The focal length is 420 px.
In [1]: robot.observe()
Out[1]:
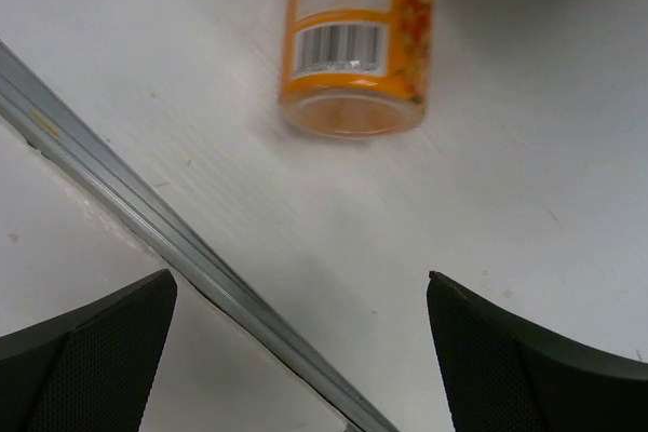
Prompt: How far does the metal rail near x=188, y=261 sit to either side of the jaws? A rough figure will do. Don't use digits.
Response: Sixty-five millimetres left.

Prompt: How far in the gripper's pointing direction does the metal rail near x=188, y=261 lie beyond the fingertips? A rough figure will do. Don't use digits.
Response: Fifty-three millimetres.

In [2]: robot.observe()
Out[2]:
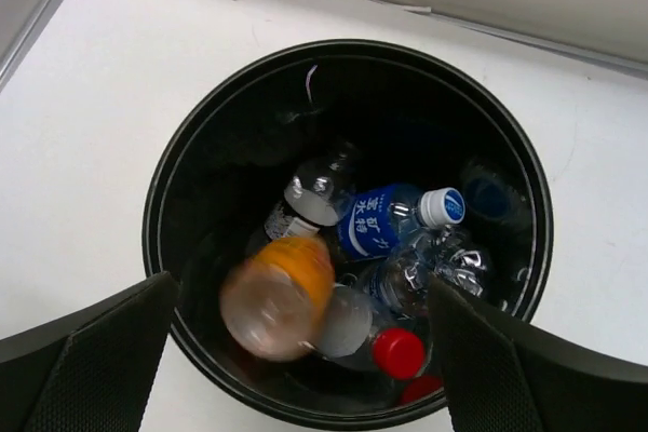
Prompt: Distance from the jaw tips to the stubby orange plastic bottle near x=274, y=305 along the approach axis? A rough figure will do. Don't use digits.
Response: Sixty-eight millimetres.

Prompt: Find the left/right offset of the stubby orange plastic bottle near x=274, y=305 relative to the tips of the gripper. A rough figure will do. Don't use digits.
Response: Twenty-four millimetres left.

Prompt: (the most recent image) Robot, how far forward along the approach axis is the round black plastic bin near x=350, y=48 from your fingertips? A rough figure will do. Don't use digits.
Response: One hundred eighty-seven millimetres.

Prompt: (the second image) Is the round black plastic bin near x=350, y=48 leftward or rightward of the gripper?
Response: Right.

